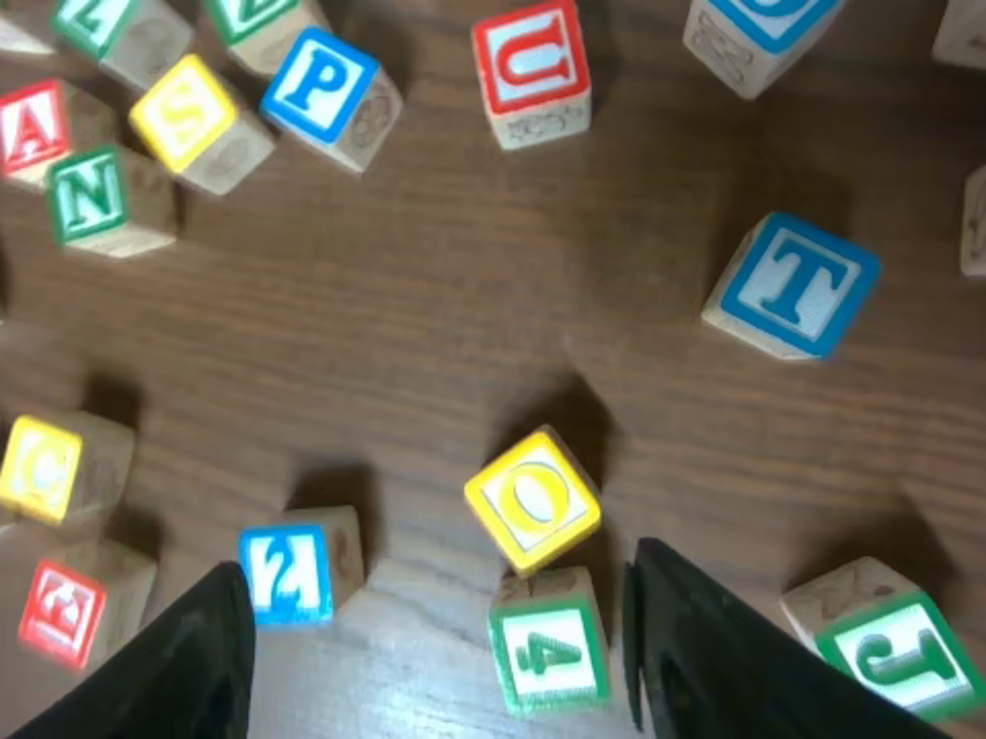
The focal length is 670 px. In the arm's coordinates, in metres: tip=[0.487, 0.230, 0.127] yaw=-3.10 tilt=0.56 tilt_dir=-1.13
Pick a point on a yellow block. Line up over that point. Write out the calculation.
Yellow block: pixel (535, 503)
Going straight down, the gripper lands at: (505, 516)
Error right in the image ≈ 0.008 m
Error up in the image ≈ 0.004 m
Image right, in the arm's axes = (cos(yaw), sin(yaw)) = (cos(-3.10), sin(-3.10)) = (-0.999, -0.042)
Image up, in the arm's axes = (-sin(yaw), cos(yaw)) = (0.042, -0.999)
Move = error right × image right + error up × image up = 0.008 × (-0.999, -0.042) + 0.004 × (0.042, -0.999) = (-0.008, -0.004) m
Goal = tip + move = (0.487, 0.230) + (-0.008, -0.004) = (0.479, 0.226) m
Length of the move = √((-0.008)² + (-0.004)²) = 0.009 m
Lined up already (within 0.02 m)? 0.009 < 0.02, so yes
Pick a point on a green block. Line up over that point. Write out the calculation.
Green block: pixel (547, 645)
Going straight down, the gripper lands at: (505, 516)
Error right in the image ≈ 0.012 m
Error up in the image ≈ -0.036 m
Image right, in the arm's axes = (cos(yaw), sin(yaw)) = (cos(-3.10), sin(-3.10)) = (-0.999, -0.042)
Image up, in the arm's axes = (-sin(yaw), cos(yaw)) = (0.042, -0.999)
Move = error right × image right + error up × image up = 0.012 × (-0.999, -0.042) + (-0.036) × (0.042, -0.999) = (-0.013, 0.035) m
Goal = tip + move = (0.487, 0.230) + (-0.013, 0.035) = (0.474, 0.265) m
Length of the move = √((-0.013)² + 0.035²) = 0.037 m
Lined up already (within 0.02 m)? 0.037 ≥ 0.02, so no
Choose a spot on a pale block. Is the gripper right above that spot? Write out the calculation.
Pale block: pixel (91, 586)
Going straight down, the gripper lands at: (505, 516)
Error right in the image ≈ -0.141 m
Error up in the image ≈ -0.029 m
Image right, in the arm's axes = (cos(yaw), sin(yaw)) = (cos(-3.10), sin(-3.10)) = (-0.999, -0.042)
Image up, in the arm's axes = (-sin(yaw), cos(yaw)) = (0.042, -0.999)
Move = error right × image right + error up × image up = -0.141 × (-0.999, -0.042) + (-0.029) × (0.042, -0.999) = (0.140, 0.035) m
Goal = tip + move = (0.487, 0.230) + (0.140, 0.035) = (0.627, 0.265) m
Length of the move = √(0.140² + 0.035²) = 0.144 m
Lined up (within 0.02 m)? 0.144 ≥ 0.02, so no
